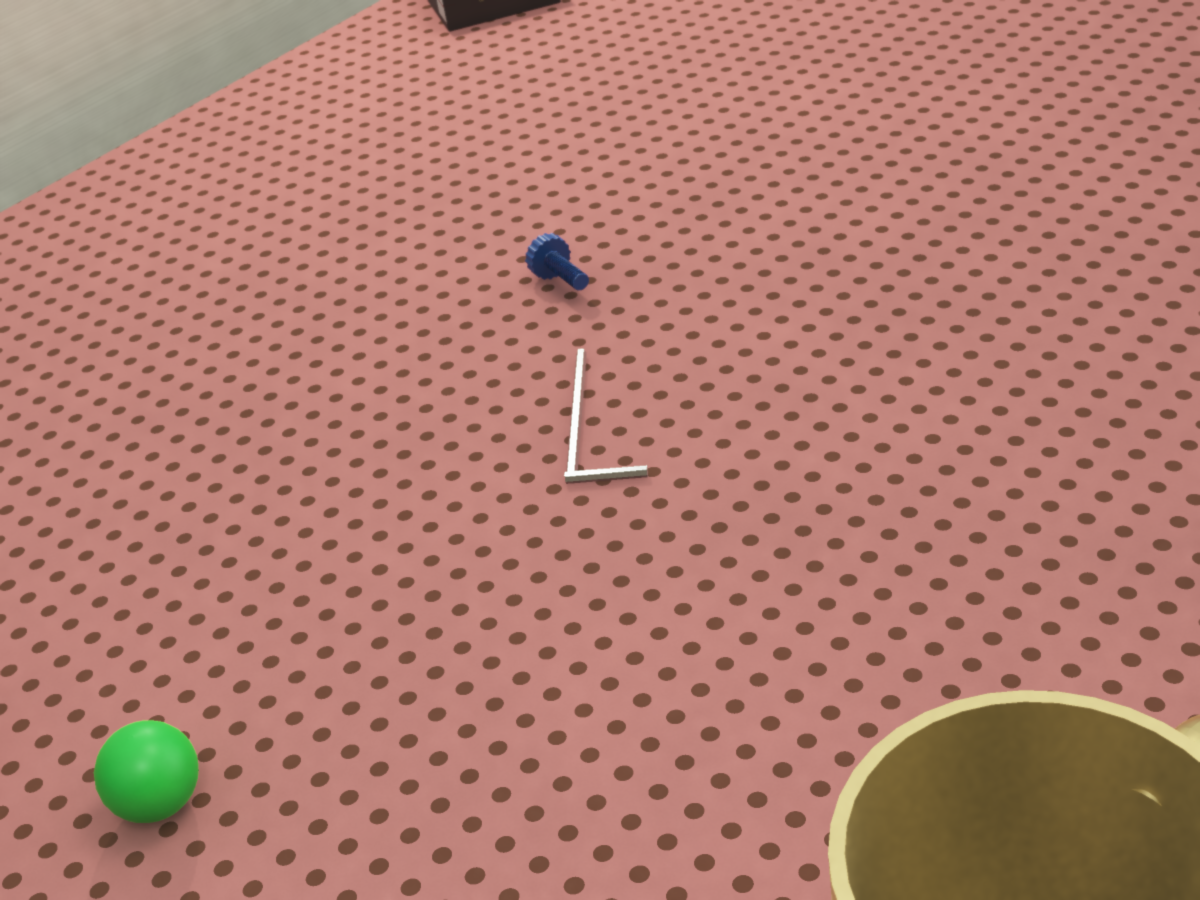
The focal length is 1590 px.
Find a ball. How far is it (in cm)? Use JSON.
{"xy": [146, 771], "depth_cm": 45.2}
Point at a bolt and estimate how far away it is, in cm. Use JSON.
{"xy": [554, 261], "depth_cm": 66.6}
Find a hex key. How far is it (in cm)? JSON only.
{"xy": [575, 438], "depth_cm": 58.3}
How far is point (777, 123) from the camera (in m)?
0.762
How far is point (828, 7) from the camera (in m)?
0.859
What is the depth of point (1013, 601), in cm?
49.3
